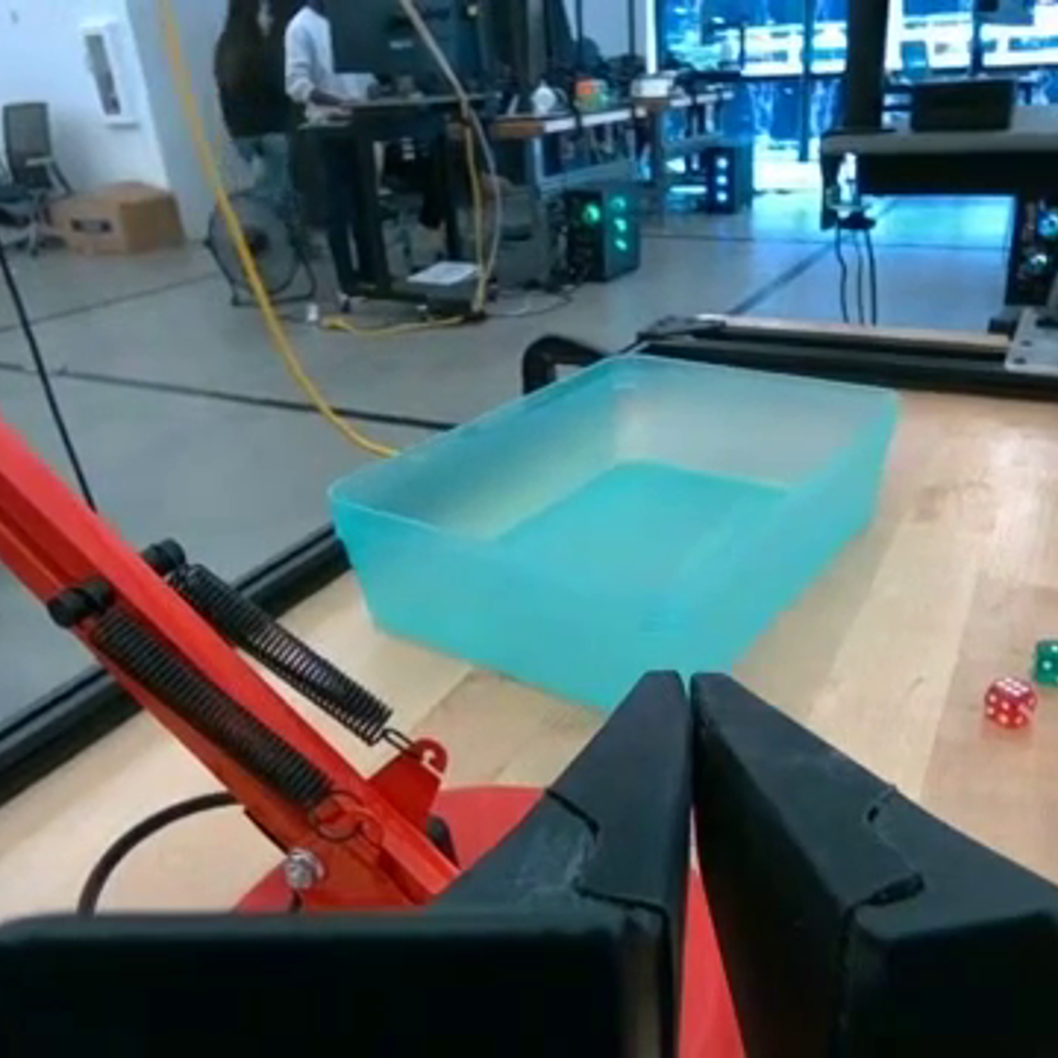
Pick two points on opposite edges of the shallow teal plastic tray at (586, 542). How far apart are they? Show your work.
Physical size ≈ 27.0 cm
Edges: (397, 634), (897, 412)
Apparent size = √((897 - 397)² + (634 - 412)²) = 547 px
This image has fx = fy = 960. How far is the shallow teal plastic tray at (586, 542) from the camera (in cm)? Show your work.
Depth = focal length · physical size / apparent size = 960 · 27.0 / 547 = 47.4 cm
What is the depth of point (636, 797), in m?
0.07
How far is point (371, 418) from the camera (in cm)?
322.9
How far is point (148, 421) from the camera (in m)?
3.29
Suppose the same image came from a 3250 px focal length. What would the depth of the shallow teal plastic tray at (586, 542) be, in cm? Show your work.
Depth = focal length · physical size / apparent size = 3250 · 27.0 / 547 = 160.4 cm
